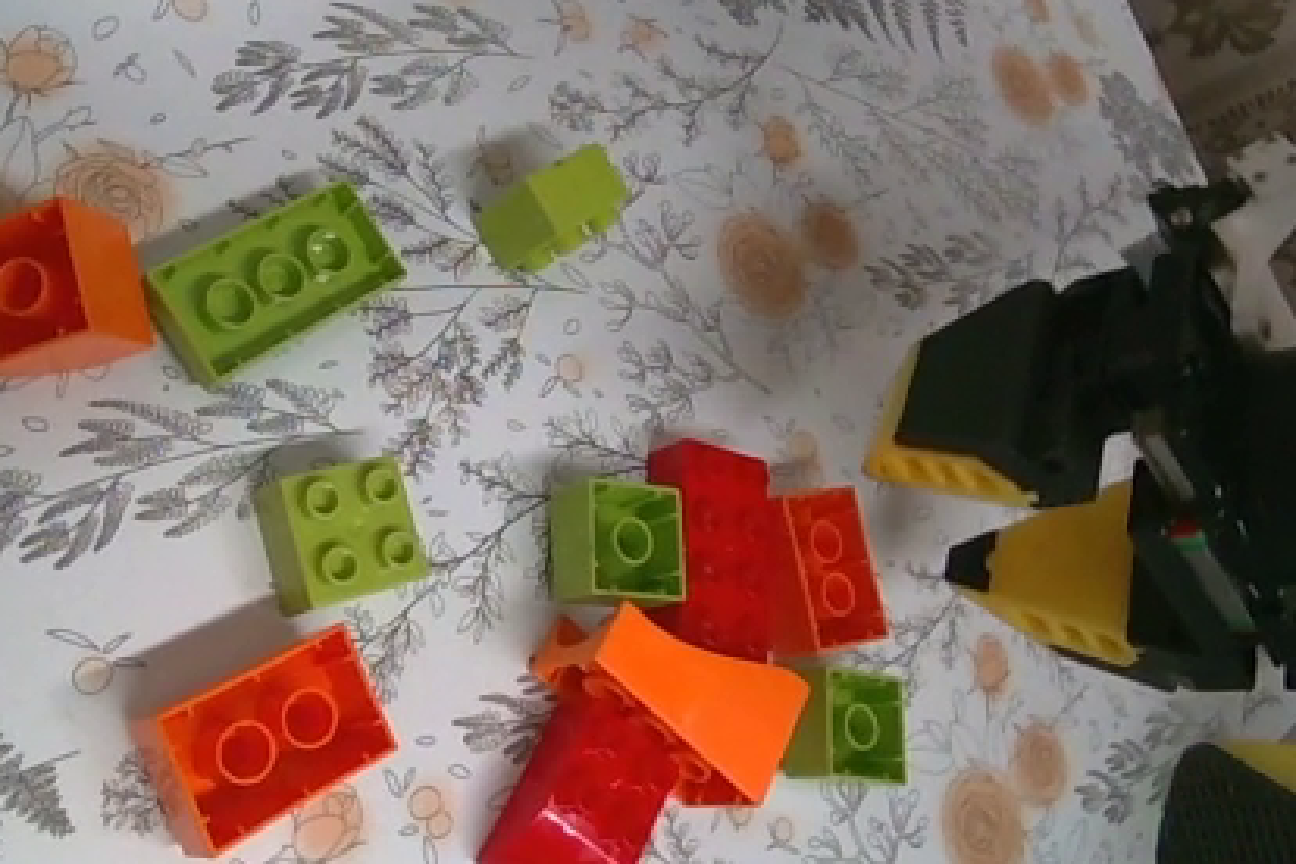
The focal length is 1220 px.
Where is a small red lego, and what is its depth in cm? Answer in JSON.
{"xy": [571, 834], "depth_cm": 30.0}
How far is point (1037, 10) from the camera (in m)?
0.588
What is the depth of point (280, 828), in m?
0.281
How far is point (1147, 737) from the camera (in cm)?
46.4
